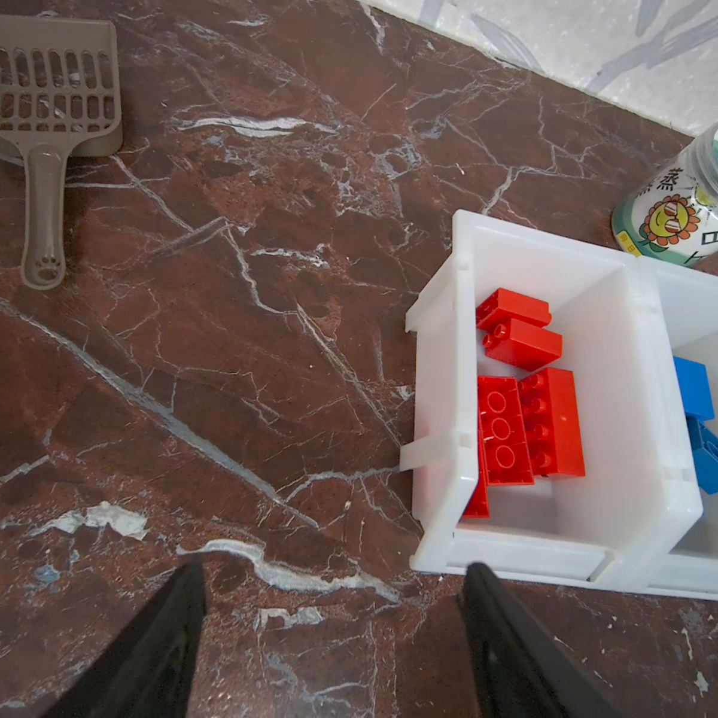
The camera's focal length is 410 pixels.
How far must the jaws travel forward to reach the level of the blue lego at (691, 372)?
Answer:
Looks like 18.9 cm.
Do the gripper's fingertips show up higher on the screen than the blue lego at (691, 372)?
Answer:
No.
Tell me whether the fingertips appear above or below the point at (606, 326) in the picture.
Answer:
In the picture, the fingertips are below the point at (606, 326).
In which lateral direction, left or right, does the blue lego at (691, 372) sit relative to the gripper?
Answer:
The answer is right.
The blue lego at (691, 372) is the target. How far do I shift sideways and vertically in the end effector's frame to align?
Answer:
Shift 26.0 cm to the right and 5.1 cm down.
